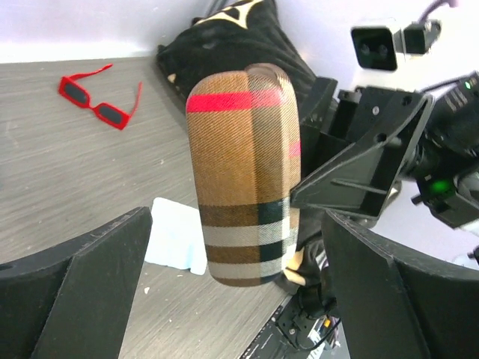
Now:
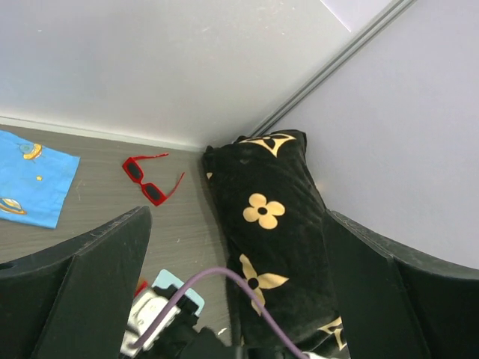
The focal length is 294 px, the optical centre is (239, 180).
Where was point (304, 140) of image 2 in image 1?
[273, 2]
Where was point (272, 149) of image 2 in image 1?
[237, 20]
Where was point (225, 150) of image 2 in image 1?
[181, 40]
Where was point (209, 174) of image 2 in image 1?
[171, 77]
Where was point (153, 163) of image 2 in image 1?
[97, 80]
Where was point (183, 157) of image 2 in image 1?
[133, 65]
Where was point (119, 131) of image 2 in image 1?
[34, 48]
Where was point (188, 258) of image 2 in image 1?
[180, 178]
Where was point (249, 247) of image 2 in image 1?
hidden
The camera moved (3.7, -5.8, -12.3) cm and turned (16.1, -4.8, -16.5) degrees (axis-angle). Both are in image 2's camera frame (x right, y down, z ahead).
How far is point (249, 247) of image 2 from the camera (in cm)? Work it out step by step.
In image 1: hidden, so can't triangulate
Estimated depth ≈ 77.2 cm
